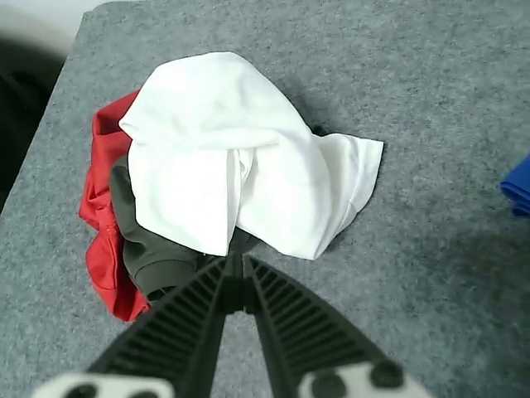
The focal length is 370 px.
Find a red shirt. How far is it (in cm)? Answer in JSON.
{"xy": [118, 292], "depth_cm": 32.1}
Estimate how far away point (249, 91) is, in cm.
28.4
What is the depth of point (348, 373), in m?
0.075
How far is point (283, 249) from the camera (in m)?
0.277
